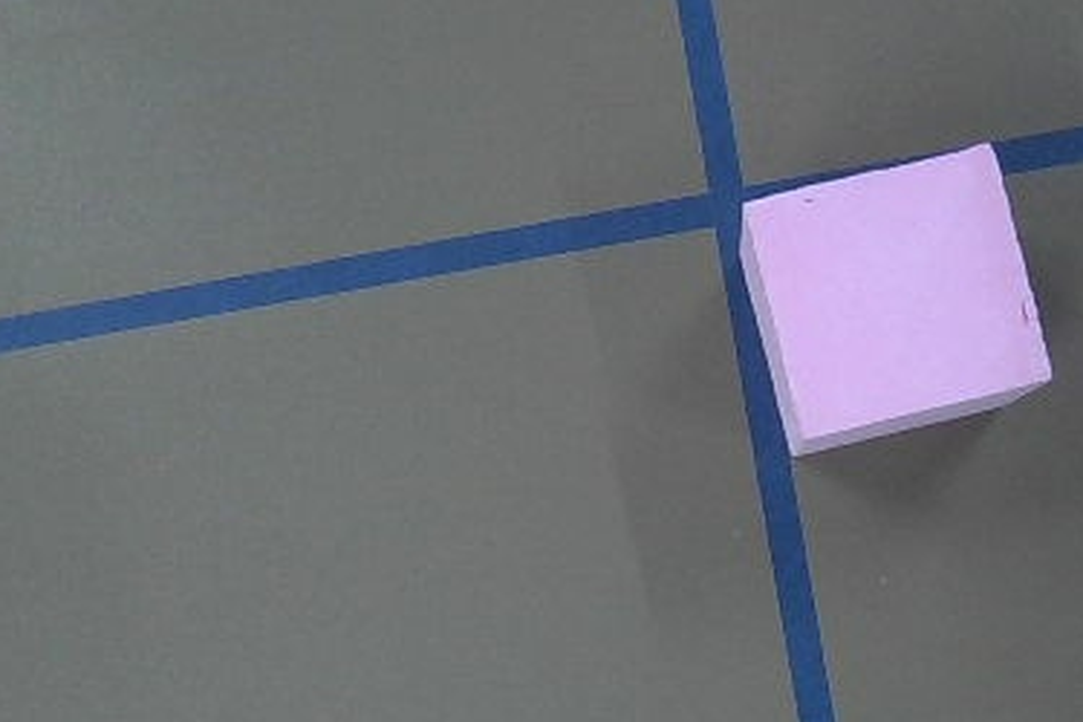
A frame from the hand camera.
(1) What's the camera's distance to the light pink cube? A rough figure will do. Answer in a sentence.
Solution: The picture puts the light pink cube at a depth of 326 mm.
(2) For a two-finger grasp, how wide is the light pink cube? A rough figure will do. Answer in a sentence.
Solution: For the light pink cube, the width is 66 mm.
